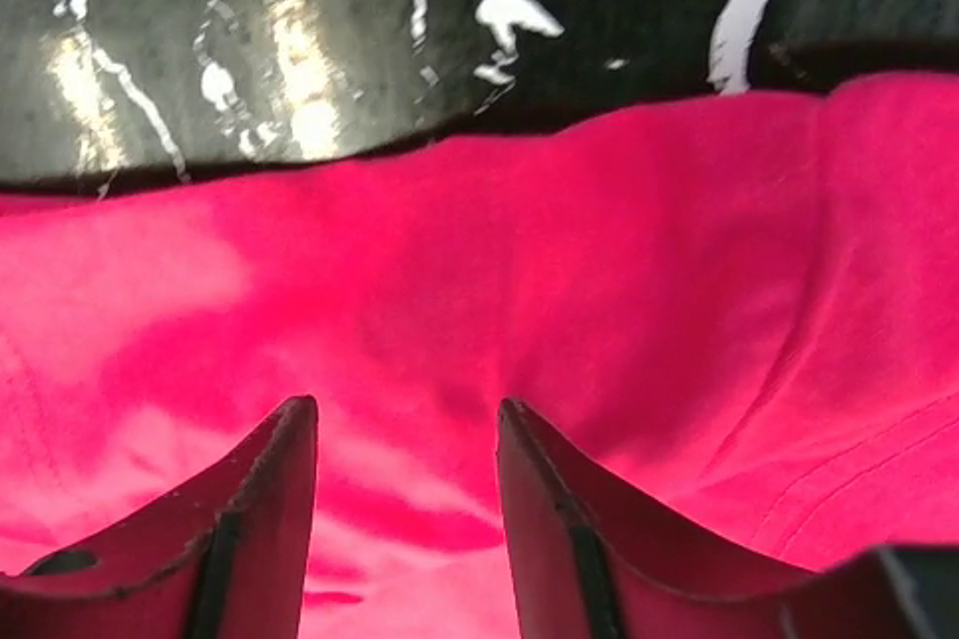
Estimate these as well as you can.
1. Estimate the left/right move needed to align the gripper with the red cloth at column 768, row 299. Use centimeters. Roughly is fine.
Right: 6 cm
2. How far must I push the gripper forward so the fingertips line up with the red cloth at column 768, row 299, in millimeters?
6 mm
